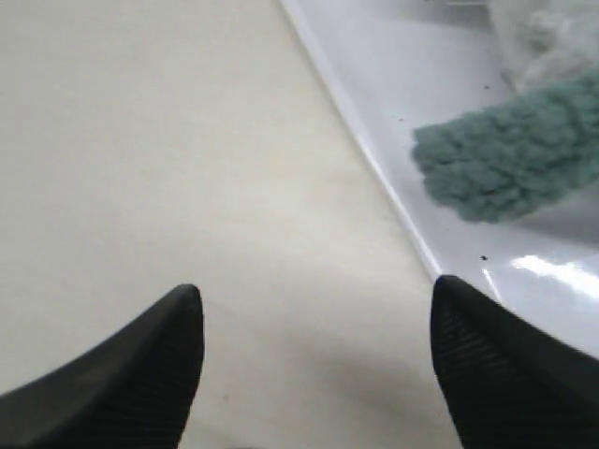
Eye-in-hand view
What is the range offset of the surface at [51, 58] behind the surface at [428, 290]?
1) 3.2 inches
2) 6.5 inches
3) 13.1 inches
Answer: 1
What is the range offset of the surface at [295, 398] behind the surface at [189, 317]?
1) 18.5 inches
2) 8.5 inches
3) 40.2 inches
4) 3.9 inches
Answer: 4
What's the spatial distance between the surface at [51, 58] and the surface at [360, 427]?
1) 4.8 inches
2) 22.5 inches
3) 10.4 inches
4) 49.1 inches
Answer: 3
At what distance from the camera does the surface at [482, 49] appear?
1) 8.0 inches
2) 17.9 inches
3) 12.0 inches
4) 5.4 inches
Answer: 1
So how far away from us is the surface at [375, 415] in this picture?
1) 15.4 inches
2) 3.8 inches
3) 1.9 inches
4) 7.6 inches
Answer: 4
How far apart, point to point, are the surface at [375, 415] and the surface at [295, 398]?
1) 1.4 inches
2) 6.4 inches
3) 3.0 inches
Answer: 1
